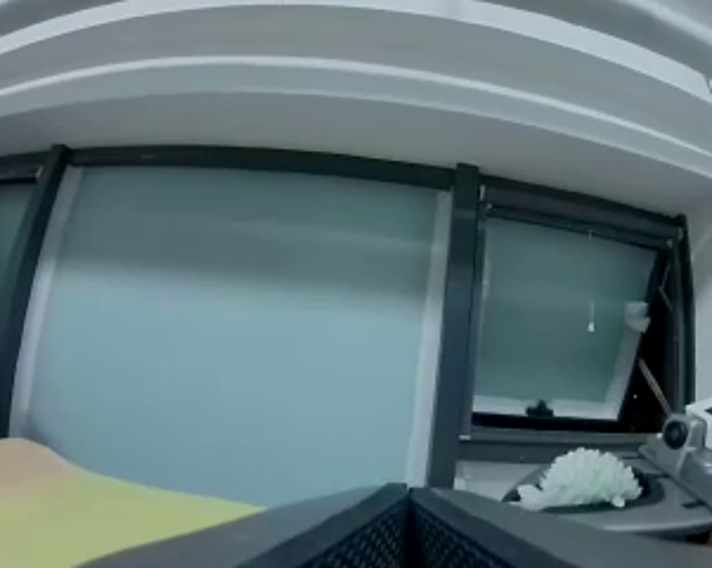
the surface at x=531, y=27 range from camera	82.5 cm.
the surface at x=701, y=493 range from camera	11.8 cm.
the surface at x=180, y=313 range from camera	121.1 cm.
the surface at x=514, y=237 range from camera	124.6 cm.
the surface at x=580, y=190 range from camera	110.7 cm.
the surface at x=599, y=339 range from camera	121.4 cm.
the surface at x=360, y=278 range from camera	118.5 cm.
